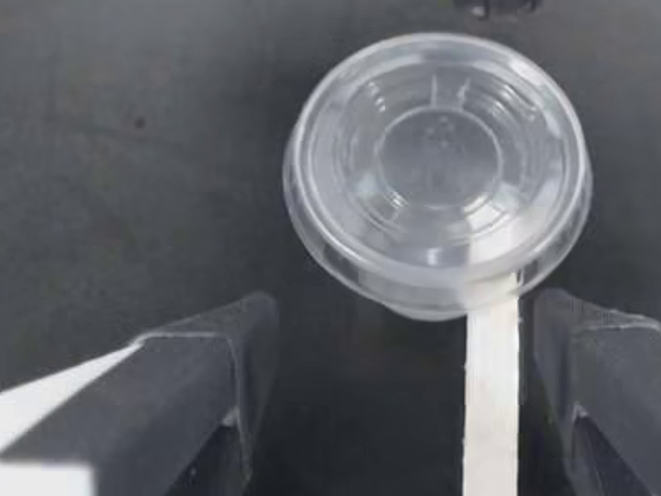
Give me the range from the camera to pixel column 58, row 91. [centimeters] A rough figure will do. Number only.

21

Give me the range from the camera to pixel column 15, row 62. [centimeters] A rough figure will do. Number only.

21

Give me the range from the camera to pixel column 199, row 71. [centimeters] A rough figure will do. Number only.

21

